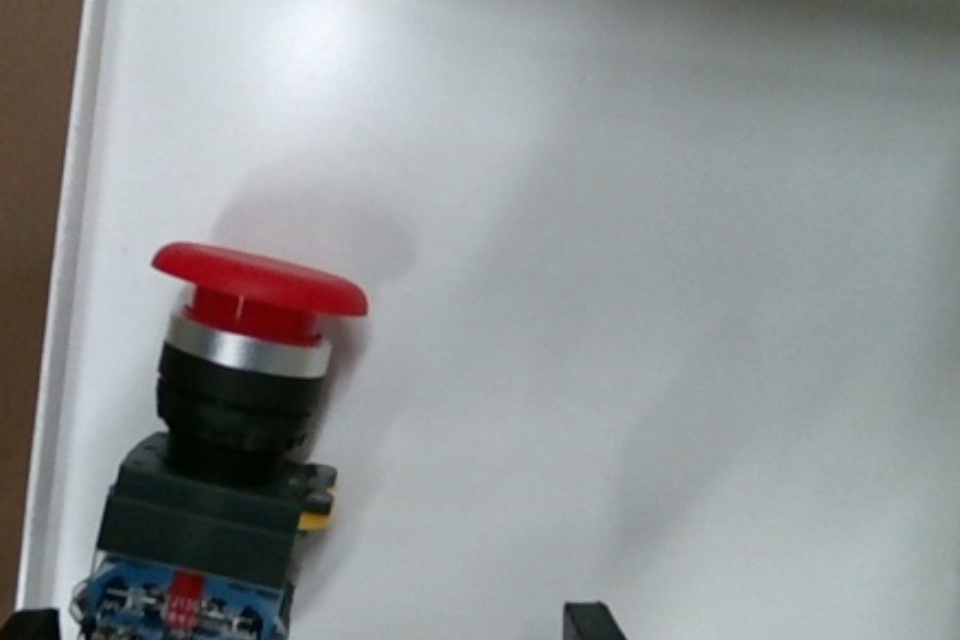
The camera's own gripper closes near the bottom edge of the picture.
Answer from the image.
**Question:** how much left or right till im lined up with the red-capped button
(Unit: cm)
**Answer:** 1.4 cm left.

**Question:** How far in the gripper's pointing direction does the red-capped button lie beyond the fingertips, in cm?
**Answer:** 2.9 cm.

